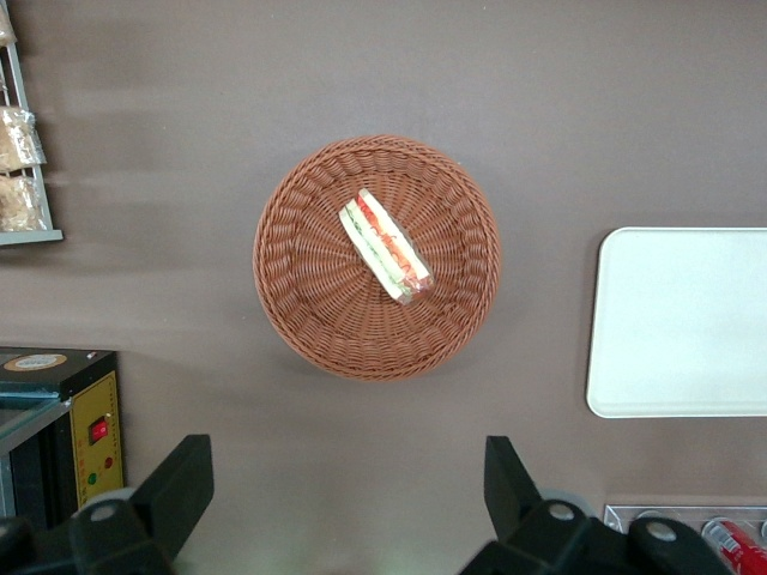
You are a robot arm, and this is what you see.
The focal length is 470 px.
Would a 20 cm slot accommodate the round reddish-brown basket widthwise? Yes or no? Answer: No.
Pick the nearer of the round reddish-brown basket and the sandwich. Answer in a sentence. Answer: The sandwich is closer to the camera.
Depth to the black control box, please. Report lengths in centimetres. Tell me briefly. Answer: Roughly 52.7 cm from the viewpoint.
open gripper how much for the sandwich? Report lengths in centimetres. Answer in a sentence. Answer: I'd put it at 5.2 cm.
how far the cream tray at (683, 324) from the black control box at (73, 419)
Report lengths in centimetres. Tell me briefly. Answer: roughly 77.8 cm
